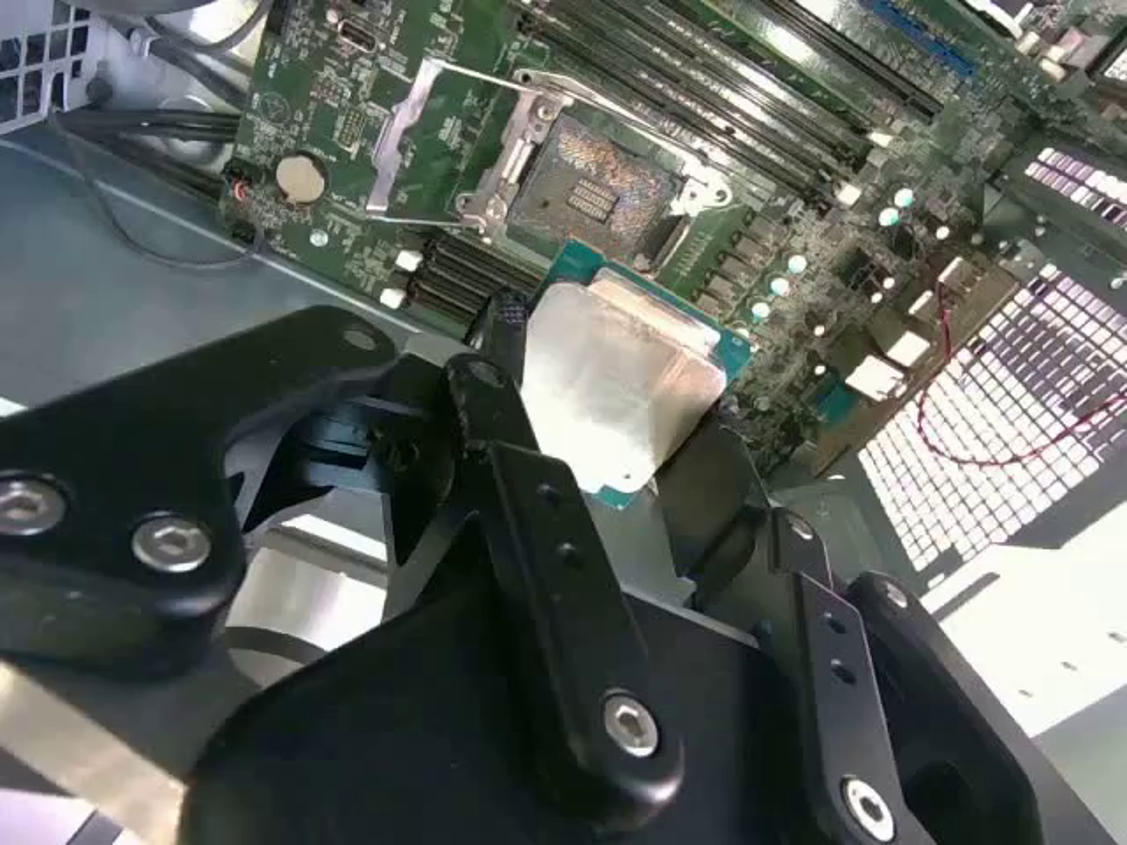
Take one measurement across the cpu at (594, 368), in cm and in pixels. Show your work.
True size ≈ 4.1 cm
Endpoints: (526, 322), (690, 433)
Size in the image = √((690 − 526)² + (433 − 322)²) = 198 px
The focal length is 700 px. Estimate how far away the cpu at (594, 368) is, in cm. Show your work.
Depth = focal length × true size ÷ size in the image = 700 × 4.1 ÷ 198 = 14.5 cm
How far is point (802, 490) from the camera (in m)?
0.327
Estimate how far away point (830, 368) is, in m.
0.338
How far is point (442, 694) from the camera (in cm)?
6.4
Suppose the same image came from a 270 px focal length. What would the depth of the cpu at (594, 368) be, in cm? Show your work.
Depth = focal length × true size ÷ size in the image = 270 × 4.1 ÷ 198 = 5.6 cm
